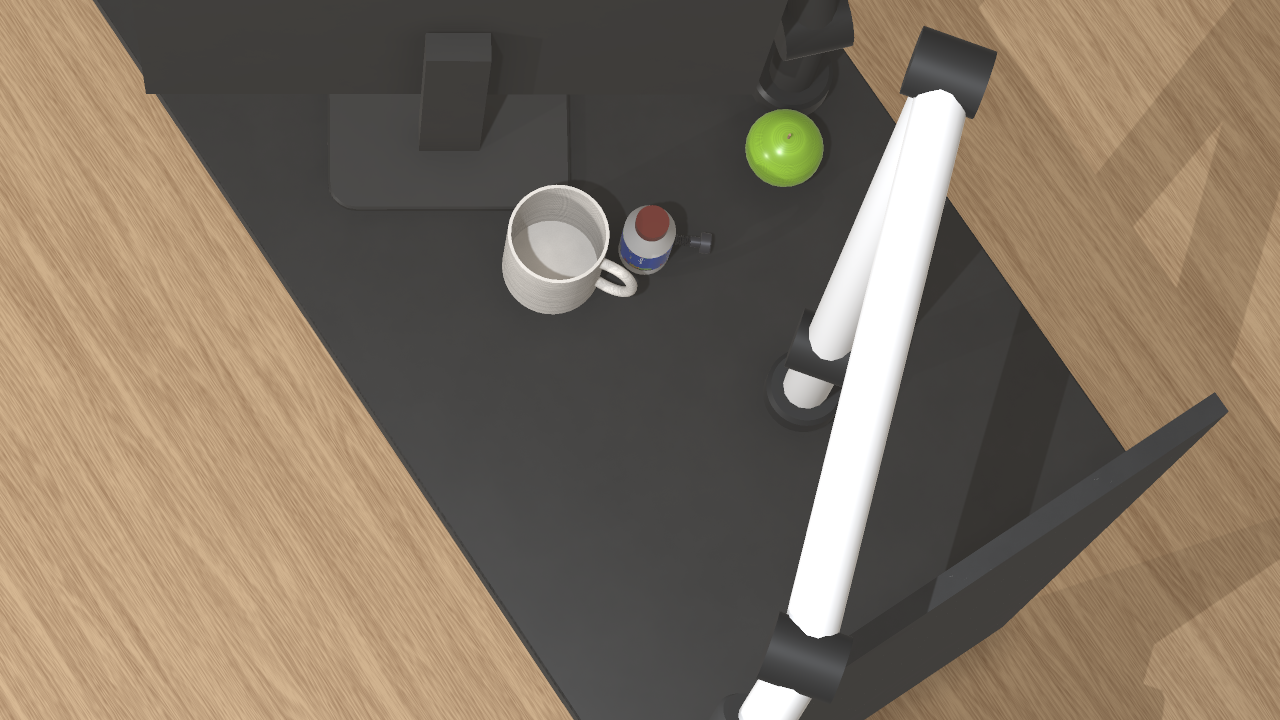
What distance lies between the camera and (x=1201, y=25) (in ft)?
14.871

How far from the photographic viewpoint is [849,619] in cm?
348.0

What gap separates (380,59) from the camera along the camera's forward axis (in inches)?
132.11

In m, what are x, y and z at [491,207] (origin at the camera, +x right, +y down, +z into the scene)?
(-0.135, -0.138, 3.532)

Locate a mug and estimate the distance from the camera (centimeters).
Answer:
(559, 251), 353.3 centimeters

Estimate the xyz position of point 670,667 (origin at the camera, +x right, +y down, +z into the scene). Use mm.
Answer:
(27, 273, 3458)

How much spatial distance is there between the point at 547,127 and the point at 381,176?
159mm

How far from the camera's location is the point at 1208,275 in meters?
4.464

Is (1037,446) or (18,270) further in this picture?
(18,270)

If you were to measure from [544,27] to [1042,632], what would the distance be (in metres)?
1.334

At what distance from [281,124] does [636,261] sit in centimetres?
35.0

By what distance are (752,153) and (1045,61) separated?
1063mm

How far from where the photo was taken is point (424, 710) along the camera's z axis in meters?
4.279

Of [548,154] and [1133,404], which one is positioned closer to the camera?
[548,154]

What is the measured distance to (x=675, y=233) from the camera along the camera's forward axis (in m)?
3.477

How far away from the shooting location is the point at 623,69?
11.153 ft

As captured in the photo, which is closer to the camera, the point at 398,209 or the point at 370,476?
the point at 398,209

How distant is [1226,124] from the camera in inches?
177.45
